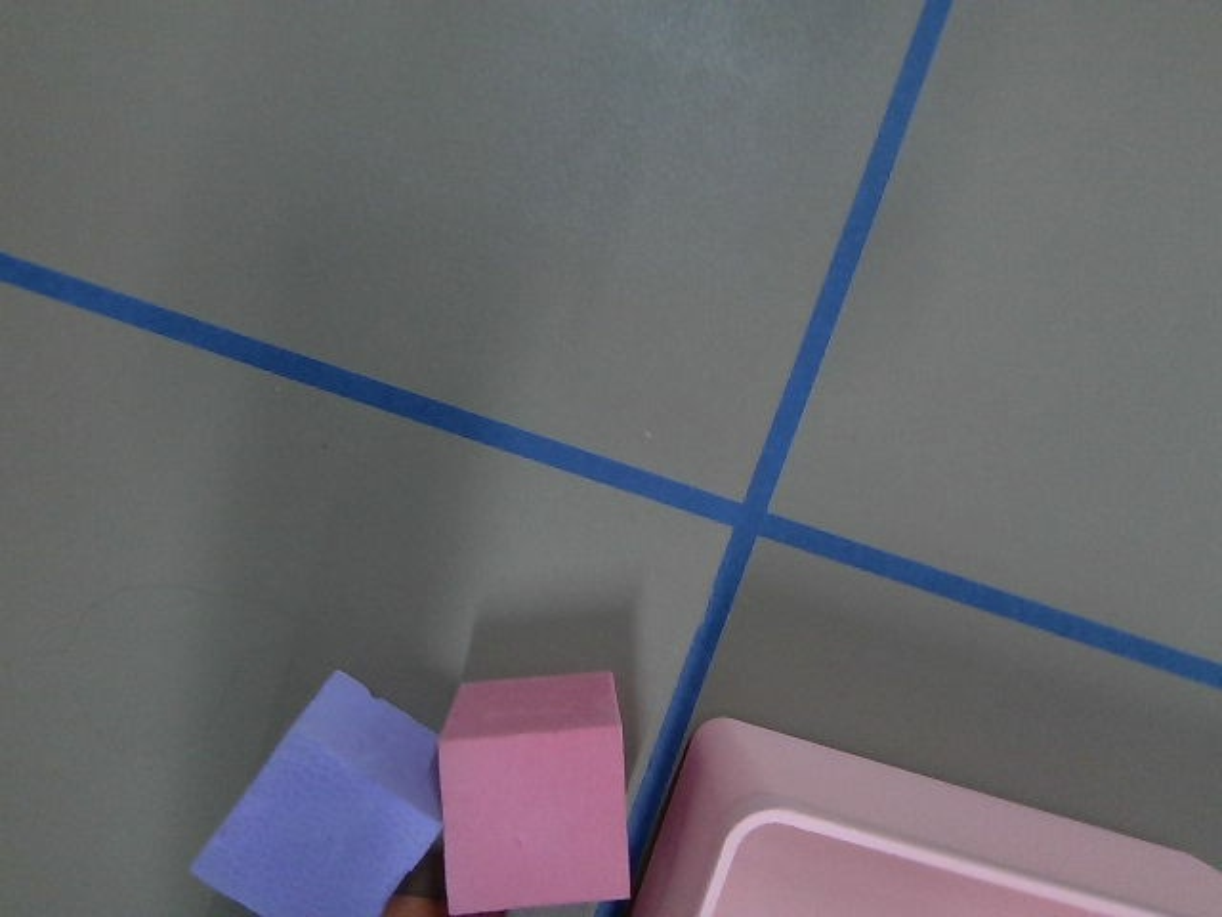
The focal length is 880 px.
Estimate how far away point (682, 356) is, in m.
0.340
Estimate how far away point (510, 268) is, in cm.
33.5
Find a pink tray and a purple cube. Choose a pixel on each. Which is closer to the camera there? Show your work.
Pink tray: pixel (783, 801), depth ~ 25.7 cm
Purple cube: pixel (337, 816), depth ~ 28.6 cm
Depths: 25.7 < 28.6
Closer: pink tray
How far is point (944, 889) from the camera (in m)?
0.358
